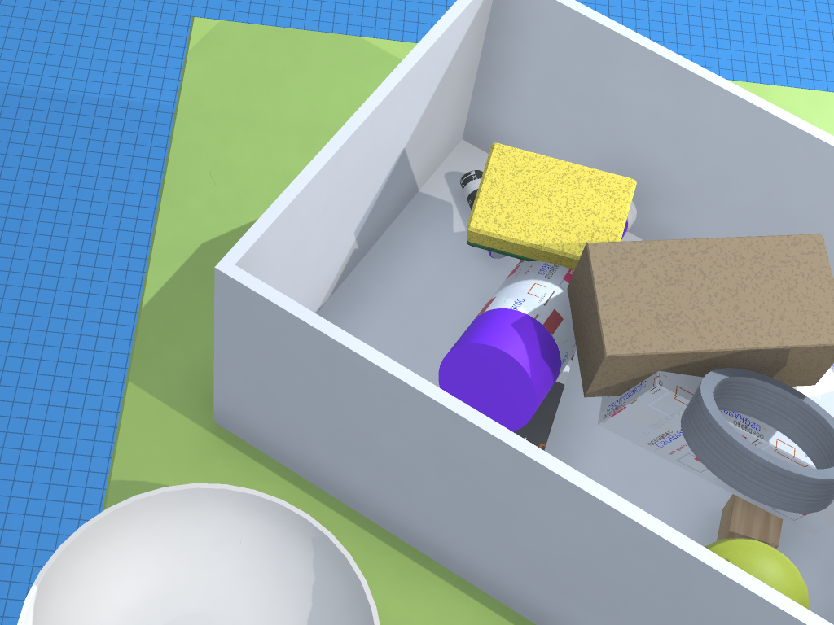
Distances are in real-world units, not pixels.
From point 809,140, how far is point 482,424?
297mm

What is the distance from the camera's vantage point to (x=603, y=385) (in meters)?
0.841

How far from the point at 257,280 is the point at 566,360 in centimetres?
19.3

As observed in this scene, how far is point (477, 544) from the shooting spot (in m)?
0.856

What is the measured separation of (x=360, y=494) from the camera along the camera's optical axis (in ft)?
2.936

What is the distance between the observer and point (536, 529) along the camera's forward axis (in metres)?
0.805

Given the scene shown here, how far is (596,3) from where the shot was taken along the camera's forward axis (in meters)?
2.093

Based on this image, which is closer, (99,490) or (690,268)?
(690,268)

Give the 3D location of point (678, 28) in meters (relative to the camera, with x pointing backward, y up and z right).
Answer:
(-2.085, 0.398, 0.366)

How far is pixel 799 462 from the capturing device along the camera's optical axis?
85.4 cm

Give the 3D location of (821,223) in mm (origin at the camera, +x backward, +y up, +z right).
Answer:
(-947, 57, 257)

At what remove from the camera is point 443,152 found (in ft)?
3.471

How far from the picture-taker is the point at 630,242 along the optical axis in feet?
2.742

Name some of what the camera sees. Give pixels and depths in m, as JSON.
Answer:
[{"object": "bottle", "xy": [515, 344], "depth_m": 0.831}, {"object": "box", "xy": [702, 309], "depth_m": 0.822}]

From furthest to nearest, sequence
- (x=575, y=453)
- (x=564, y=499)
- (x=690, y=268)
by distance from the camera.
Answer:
(x=575, y=453)
(x=690, y=268)
(x=564, y=499)

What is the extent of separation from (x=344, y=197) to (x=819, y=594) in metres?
0.381

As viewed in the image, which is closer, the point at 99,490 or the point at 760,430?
the point at 760,430

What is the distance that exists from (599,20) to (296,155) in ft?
0.817
